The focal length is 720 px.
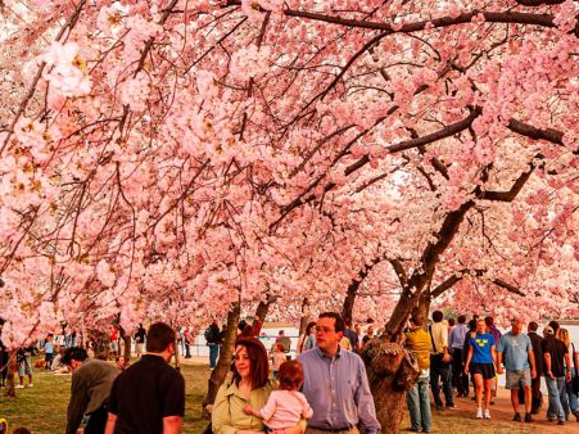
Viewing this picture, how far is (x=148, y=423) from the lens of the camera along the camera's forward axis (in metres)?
4.74

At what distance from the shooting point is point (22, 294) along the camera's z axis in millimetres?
4589

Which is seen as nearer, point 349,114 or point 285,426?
point 285,426

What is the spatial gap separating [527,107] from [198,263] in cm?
394

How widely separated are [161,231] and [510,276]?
563 inches

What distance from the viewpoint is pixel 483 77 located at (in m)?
7.77

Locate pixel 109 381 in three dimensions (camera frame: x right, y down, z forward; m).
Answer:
(-1.74, 1.60, 6.97)

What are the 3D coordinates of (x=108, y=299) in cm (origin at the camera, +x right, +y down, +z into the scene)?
(-133, 61, 526)

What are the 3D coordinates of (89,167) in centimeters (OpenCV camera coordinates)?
(-135, -33, 482)

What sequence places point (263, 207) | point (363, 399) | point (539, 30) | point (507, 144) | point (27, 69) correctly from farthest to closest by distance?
point (507, 144) → point (539, 30) → point (263, 207) → point (363, 399) → point (27, 69)

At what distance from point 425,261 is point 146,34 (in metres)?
8.30

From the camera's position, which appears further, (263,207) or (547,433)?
(547,433)

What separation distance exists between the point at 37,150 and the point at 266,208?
3.46 metres

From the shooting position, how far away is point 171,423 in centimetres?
476

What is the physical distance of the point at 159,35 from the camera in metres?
4.79

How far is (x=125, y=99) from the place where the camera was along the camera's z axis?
13.7 feet

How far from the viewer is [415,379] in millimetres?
9286

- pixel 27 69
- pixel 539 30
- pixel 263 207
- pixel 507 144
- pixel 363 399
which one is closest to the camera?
pixel 27 69

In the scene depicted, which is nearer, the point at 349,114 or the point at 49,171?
the point at 49,171

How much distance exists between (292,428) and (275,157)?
2072mm

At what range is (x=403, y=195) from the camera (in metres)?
21.0

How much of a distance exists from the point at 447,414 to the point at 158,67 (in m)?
10.6

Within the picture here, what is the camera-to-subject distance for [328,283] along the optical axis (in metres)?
13.7
